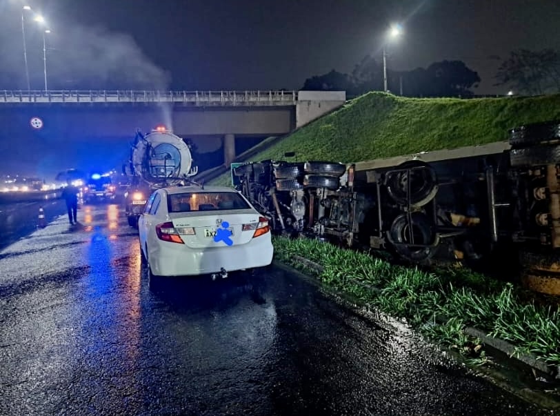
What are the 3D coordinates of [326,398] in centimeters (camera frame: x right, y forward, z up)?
(35, 305, -144)

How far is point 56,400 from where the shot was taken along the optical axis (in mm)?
3111

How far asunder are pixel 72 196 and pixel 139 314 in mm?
13022

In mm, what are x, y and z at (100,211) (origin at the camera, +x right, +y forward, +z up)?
(-10290, 23047, -197)

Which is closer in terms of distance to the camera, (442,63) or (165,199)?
(165,199)

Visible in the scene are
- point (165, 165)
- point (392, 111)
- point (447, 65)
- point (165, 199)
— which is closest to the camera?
point (165, 199)

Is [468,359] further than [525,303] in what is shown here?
No

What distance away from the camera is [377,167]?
837 centimetres

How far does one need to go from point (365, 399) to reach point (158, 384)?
167 cm

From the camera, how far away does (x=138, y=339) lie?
4340 millimetres

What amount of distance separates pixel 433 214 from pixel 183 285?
413 centimetres

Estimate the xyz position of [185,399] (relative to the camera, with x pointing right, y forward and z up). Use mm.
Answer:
(-719, 3074, -1465)

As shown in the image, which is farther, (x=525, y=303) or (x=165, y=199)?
(x=165, y=199)

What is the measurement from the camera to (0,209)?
25312 mm

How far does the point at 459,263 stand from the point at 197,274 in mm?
4001

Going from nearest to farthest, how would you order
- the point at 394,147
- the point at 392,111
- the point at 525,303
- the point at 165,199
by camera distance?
1. the point at 525,303
2. the point at 165,199
3. the point at 394,147
4. the point at 392,111

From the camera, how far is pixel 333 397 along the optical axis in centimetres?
306

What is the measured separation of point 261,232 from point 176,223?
1.28 m

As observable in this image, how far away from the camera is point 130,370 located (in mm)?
3609

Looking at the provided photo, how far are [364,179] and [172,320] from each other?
5.23 metres

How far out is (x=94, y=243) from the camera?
37.2ft

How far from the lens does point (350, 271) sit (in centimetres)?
617

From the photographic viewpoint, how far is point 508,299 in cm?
418
